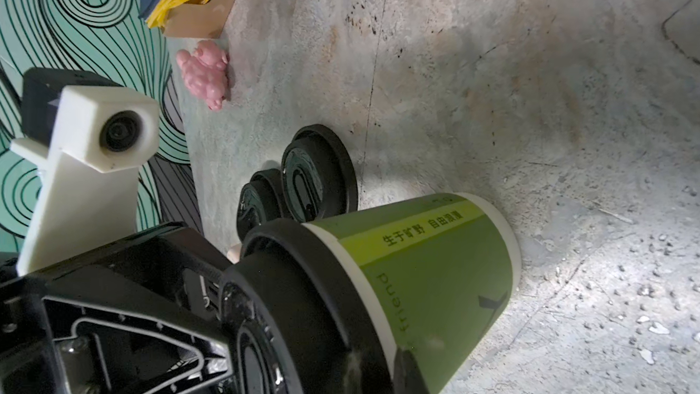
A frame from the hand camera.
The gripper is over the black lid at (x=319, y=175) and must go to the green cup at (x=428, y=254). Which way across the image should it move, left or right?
right
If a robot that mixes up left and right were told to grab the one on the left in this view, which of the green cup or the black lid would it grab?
the green cup
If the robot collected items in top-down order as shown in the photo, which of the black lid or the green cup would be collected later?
the green cup
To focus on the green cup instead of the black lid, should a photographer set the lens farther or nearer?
nearer
